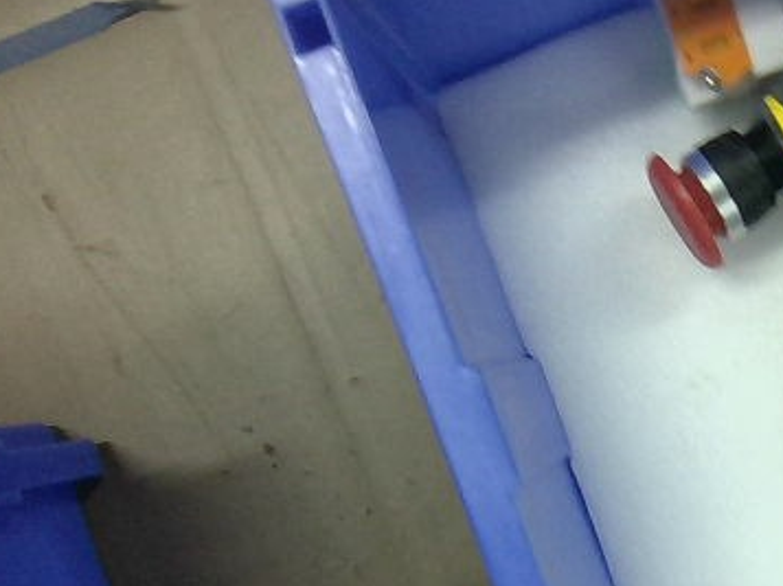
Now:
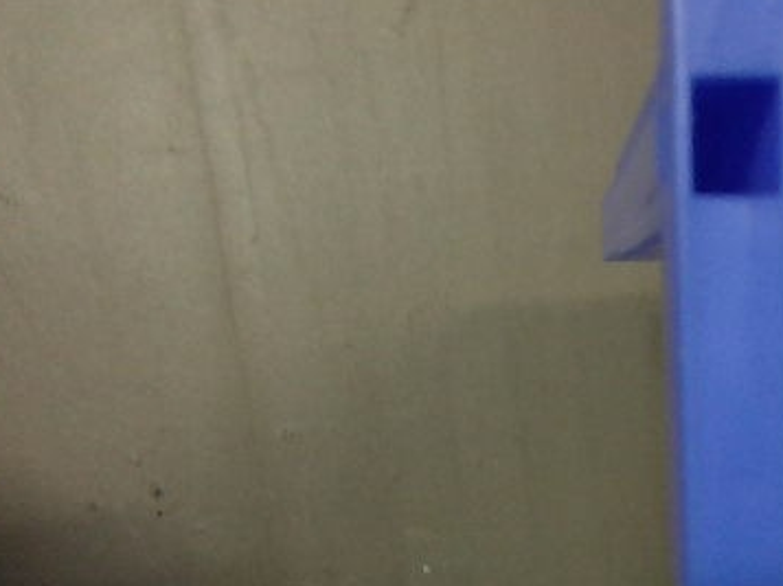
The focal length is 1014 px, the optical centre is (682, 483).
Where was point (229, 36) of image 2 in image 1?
[236, 83]
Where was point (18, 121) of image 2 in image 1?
[103, 192]
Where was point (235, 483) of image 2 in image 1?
[325, 429]
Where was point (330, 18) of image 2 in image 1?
hidden
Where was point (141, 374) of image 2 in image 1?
[236, 360]
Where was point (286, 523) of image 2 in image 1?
[370, 451]
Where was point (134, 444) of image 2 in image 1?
[244, 416]
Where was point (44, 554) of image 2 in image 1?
[199, 518]
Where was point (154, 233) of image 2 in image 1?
[219, 249]
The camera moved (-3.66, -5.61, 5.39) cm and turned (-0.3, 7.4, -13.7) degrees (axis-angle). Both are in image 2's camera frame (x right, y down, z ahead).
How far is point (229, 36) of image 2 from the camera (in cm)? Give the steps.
In image 1: (236, 83)
Lens distortion: small
Without the rotation = (236, 83) rotated by (0.3, -7.4, 13.7) degrees = (188, -65)
Parallax in y = -65 - 36 = -101 px
Pixels from centre = -65 - 483 = -548 px
Depth = (focal length × move down - pixels from centre × move ahead) / parallax = (1014 × (-5.61) - (-548) × 5.39) / (-101) = (-5688.54 - (-2953.72)) / (-101) = -2734.82 / (-101) = 27.1 cm
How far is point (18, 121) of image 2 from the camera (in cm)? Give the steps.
In image 1: (103, 192)
Lens distortion: small
Without the rotation = (103, 192) rotated by (0.3, -7.4, 13.7) degrees = (12, 5)
Parallax in y = 5 - 121 = -116 px
Pixels from centre = 5 - 483 = -478 px
Depth = (focal length × move down - pixels from centre × move ahead) / parallax = (1014 × (-5.61) - (-478) × 5.39) / (-116) = (-5688.54 - (-2576.42)) / (-116) = -3112.12 / (-116) = 26.8 cm
